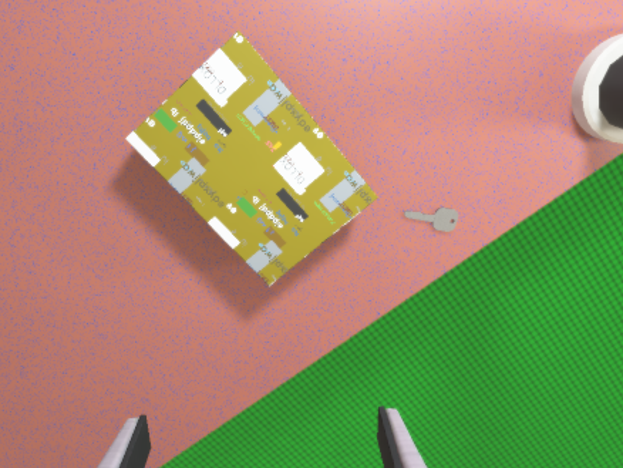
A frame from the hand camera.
| the box @ (252, 161) vs the key @ (437, 218) farther | The key |
| closest between the surface at (462, 2) and the surface at (206, 329) | The surface at (462, 2) |
| depth diff the surface at (549, 182) - the surface at (325, 191) | 2.9 inches |
| the surface at (233, 60) distance from lens | 13.5 inches |
| the surface at (114, 285) depth | 18.0 inches |
| depth of the surface at (361, 225) | 17.8 inches |
| the box @ (252, 161) to the surface at (233, 60) straight line | 2.9 inches |
